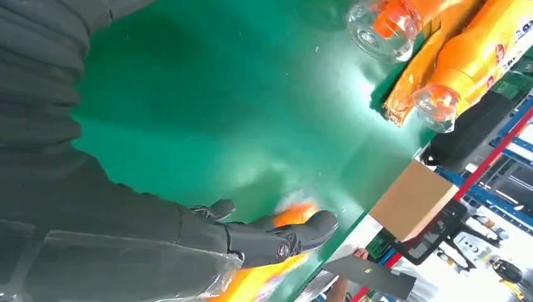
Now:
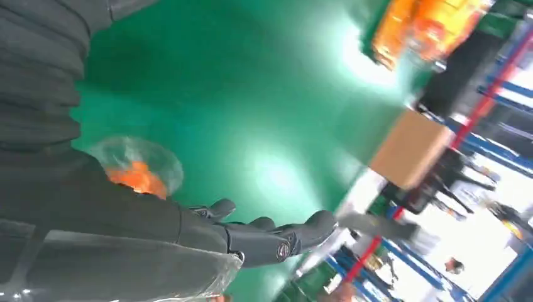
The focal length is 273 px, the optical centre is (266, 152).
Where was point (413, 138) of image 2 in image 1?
[418, 190]
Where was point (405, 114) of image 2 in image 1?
[410, 165]
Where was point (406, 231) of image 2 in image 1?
[403, 286]
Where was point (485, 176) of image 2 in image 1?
[489, 230]
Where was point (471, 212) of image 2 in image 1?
[472, 266]
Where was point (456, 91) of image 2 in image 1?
[464, 148]
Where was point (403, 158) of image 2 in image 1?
[406, 210]
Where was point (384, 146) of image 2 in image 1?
[387, 195]
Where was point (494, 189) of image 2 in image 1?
[498, 245]
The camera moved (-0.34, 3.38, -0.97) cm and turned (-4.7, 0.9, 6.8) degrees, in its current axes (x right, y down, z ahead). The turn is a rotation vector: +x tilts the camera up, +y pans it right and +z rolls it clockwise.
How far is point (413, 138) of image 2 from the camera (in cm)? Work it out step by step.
Same point in image 1: (418, 190)
Lens distortion: small
Without the rotation = (418, 190) rotated by (4.7, -0.9, -6.8) degrees = (414, 150)
Disparity in y = 150 − 138 = 12 px
Pixels from centre = 150 − 152 = -2 px
Depth = (focal length × move down − pixels from centre × move ahead) / disparity = (273 × 3.38 − (-2) × (-0.97)) / 12 = (922.74 − 1.94) / 12 = 920.8 / 12 = 76.7 cm
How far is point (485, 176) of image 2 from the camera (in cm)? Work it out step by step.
Same point in image 1: (489, 230)
Lens distortion: small
Without the rotation = (489, 230) rotated by (4.7, -0.9, -6.8) degrees = (485, 180)
Disparity in y = 180 − 176 = 4 px, too small to triangulate
Depth by eye ≈ 281.2 cm
